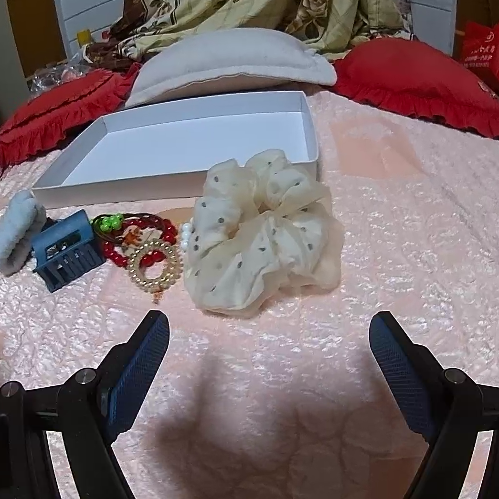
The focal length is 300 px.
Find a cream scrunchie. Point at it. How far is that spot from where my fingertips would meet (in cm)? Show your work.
Where the fingertips would meet: at (266, 318), depth ≈ 12.9 cm
Cream scrunchie: at (265, 232), depth ≈ 17.8 cm
Ahead = object depth − fingertip depth = 17.8 − 12.9 = 4.9 cm
Right of the fingertips ≈ 0.0 cm
Down from the fingertips ≈ -3.9 cm
Straight-line distance = √(ahead² + right² + down²) = √(4.9² + 0.0² + (-3.9)²) = 6.3 cm
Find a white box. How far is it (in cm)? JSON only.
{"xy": [159, 151], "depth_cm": 35.4}
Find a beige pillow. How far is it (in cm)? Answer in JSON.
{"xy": [241, 58], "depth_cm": 42.9}
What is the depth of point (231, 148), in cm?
33.8
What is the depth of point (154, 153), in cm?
35.0
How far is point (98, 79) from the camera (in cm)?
46.0
